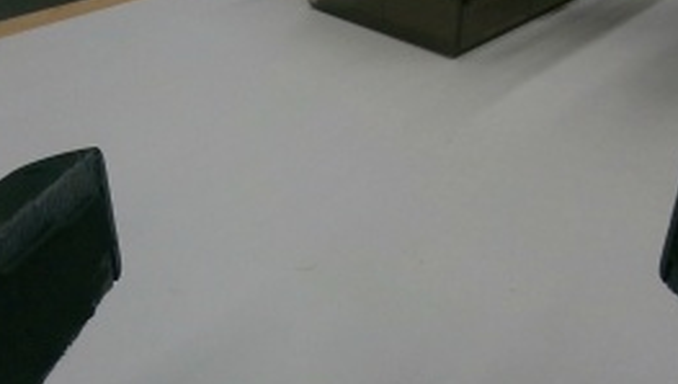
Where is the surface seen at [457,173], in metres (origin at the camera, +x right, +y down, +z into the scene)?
(0.051, -0.008, 0.242)

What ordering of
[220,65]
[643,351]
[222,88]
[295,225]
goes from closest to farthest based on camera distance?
1. [643,351]
2. [295,225]
3. [222,88]
4. [220,65]

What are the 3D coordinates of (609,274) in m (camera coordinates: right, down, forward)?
(0.093, 0.028, 0.191)

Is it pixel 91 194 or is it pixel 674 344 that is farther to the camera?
pixel 674 344

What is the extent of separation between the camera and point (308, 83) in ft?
1.042

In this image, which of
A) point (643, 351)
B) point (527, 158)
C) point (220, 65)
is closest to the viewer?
point (643, 351)

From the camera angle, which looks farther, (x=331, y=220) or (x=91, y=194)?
(x=331, y=220)

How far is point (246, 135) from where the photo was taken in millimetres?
275

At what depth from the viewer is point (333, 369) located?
0.165 m

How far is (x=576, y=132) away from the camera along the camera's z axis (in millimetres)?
266

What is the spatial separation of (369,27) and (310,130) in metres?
0.130

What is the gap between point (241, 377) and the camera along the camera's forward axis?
164 millimetres

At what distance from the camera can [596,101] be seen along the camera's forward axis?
0.950 ft

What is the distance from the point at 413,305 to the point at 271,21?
27.7cm

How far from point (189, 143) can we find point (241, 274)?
0.097m

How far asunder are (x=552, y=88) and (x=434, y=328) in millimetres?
184

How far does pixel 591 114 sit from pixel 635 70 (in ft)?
0.218

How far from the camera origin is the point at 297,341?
0.570ft

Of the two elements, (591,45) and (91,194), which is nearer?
(91,194)

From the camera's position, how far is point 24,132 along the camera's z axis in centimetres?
28.4

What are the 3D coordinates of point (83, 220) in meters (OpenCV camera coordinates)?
(-0.037, 0.004, 0.082)

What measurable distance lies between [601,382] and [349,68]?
22.7 cm

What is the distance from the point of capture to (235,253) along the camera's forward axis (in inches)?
8.13
